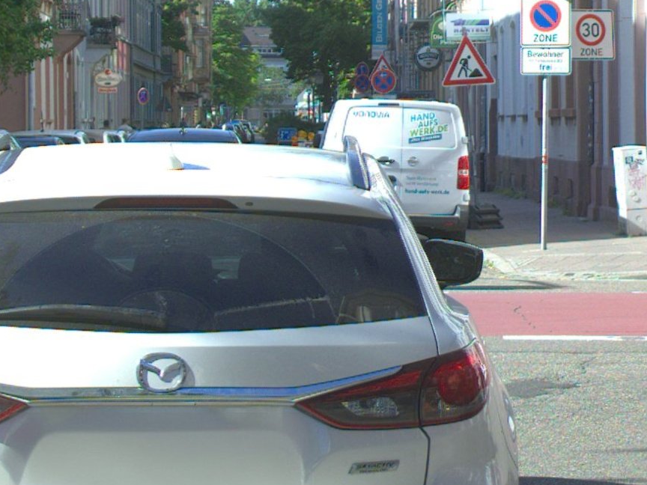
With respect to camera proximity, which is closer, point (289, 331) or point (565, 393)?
point (289, 331)

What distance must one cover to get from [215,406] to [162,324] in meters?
0.23

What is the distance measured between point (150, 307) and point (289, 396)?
866 millimetres

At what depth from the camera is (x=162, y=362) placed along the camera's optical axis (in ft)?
19.3

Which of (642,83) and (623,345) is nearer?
(623,345)

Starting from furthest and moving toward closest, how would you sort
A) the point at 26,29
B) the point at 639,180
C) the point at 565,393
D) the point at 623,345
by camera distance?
1. the point at 26,29
2. the point at 639,180
3. the point at 623,345
4. the point at 565,393

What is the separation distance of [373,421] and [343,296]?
352 millimetres

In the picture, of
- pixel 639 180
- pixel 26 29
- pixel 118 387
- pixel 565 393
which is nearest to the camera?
pixel 118 387

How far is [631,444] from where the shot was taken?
12.0 metres

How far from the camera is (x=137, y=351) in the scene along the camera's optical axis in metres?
5.84

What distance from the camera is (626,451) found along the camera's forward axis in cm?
1176

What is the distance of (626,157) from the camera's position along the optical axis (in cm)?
3798

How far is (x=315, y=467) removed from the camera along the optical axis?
19.2 feet

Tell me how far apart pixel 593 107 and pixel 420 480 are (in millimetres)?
36608

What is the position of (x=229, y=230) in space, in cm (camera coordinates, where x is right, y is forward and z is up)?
(-23, 622, 3)

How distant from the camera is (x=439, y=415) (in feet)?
19.4

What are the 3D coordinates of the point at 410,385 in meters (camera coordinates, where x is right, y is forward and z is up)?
(0.20, 5.92, -0.33)

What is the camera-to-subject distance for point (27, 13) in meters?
42.5

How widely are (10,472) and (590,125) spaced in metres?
37.5

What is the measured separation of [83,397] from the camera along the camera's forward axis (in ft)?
19.0

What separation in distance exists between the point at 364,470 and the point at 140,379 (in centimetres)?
55

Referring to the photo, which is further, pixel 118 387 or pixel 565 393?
pixel 565 393

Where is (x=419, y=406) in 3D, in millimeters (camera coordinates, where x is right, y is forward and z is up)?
(223, 5924, -375)
